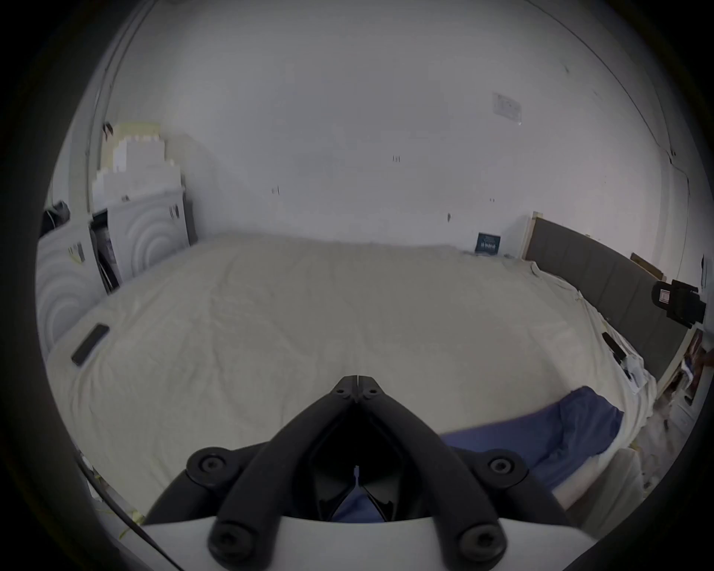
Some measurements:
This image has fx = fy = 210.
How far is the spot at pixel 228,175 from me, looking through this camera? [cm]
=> 99.3
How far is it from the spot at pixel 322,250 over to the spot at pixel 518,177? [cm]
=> 128.0
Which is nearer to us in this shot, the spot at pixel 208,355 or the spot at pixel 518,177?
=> spot at pixel 208,355
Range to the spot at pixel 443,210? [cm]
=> 109.2
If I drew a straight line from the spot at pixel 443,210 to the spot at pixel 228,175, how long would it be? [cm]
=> 127.7
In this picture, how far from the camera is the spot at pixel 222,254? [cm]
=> 79.2
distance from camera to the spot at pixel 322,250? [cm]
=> 91.1
